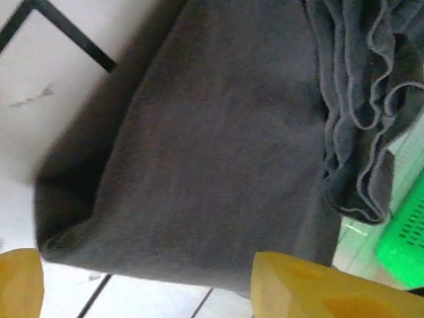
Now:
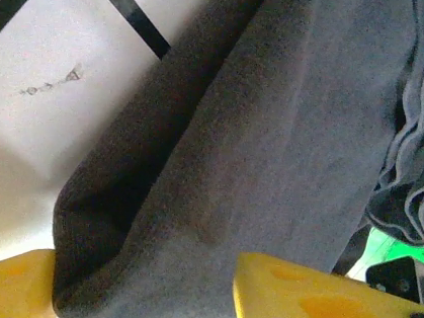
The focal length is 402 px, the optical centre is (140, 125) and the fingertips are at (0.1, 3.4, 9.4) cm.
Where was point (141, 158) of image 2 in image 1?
[98, 142]
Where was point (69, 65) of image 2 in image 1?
[43, 84]
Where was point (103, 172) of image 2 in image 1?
[70, 155]
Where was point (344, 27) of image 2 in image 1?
[250, 37]
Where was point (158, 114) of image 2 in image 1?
[108, 111]
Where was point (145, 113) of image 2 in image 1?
[98, 111]
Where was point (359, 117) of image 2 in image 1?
[287, 109]
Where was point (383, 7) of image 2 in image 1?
[280, 20]
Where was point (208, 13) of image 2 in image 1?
[143, 38]
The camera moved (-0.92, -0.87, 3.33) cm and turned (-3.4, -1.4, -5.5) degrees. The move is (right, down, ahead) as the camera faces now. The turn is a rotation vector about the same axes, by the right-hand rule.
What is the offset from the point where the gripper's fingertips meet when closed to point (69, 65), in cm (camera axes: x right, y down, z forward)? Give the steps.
In image 1: (43, 84)
Lens distortion: small, but the parallax is too slight for a reliable depth
Estimated depth ≈ 8.2 cm
Right of the camera = (x - centre x) × depth / focal length = (69 - 140) × 8.2 / 402 = -1.4 cm
Down from the camera = (y - centre y) × depth / focal length = (65 - 125) × 8.2 / 402 = -1.2 cm
Offset = (right, down, depth) - fingertips = (-1.4, -1.2, 8.2) - (0.1, 3.4, 9.4) = (-1.5, -4.6, -1.2) cm
Is that point where the fingertips would close? no
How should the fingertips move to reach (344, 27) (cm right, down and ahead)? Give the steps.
In image 1: (250, 37)
Lens distortion: small
With the camera's turn undone = (250, 37) rotated by (3.4, 1.4, 5.5) degrees = (272, 23)
Parallax in x = 272 - 344 = -72 px
Pixels from centre = 272 - 140 = 132 px
Depth = (focal length × move right - pixels from centre × move ahead) / parallax = (402 × (-0.92) - 132 × 3.33) / (-72) = (-369.84 - 439.56) / (-72) = -809.4 / (-72) = 11.2 cm
Right of the camera = (x - centre x) × depth / focal length = (344 - 140) × 11.2 / 402 = 5.7 cm
Down from the camera = (y - centre y) × depth / focal length = (27 - 125) × 11.2 / 402 = -2.7 cm
Offset = (right, down, depth) - fingertips = (5.7, -2.7, 11.2) - (0.1, 3.4, 9.4) = (5.6, -6.1, 1.8) cm
Is that point where the fingertips would close? no
